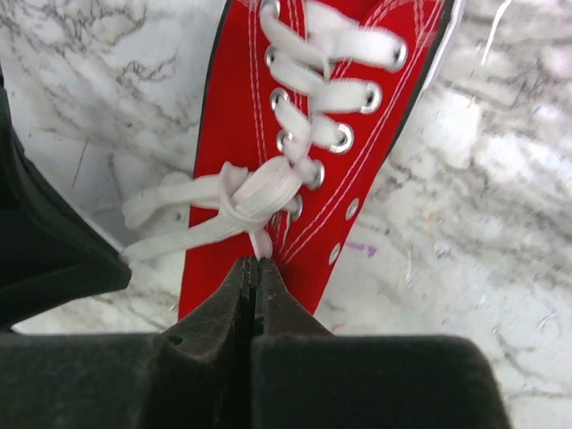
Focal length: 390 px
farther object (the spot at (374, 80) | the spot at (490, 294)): the spot at (490, 294)
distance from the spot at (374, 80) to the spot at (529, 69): 0.079 meters
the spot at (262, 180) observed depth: 0.140 meters
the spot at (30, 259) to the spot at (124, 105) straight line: 0.092 meters
